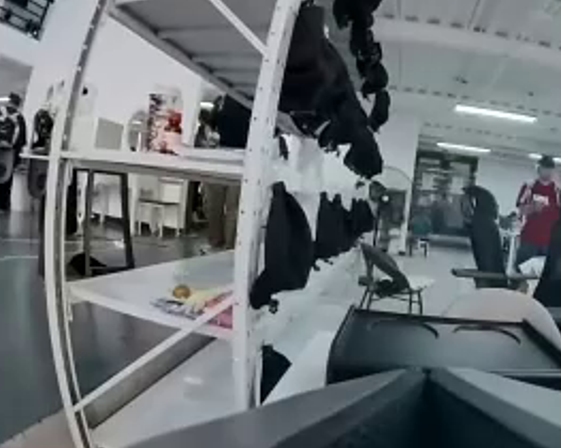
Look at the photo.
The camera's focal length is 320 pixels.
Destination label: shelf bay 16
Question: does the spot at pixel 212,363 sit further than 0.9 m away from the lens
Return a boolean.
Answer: True

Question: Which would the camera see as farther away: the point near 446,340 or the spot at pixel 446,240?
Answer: The spot at pixel 446,240 is further away.

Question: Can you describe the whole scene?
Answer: A white metal shelving unit with a few colourful items on it stands on the left, with black items hanging along its side. Dark equipment fills the lower right, and behind it are a chair and a person in a red top. The room has a pale ceiling with bright strip lights.

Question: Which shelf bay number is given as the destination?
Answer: Bay 16

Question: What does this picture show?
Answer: It shows a large indoor workspace with a white metal shelving unit in the foreground and a few people in the background.

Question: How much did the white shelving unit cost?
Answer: The photo can't tell me its price.

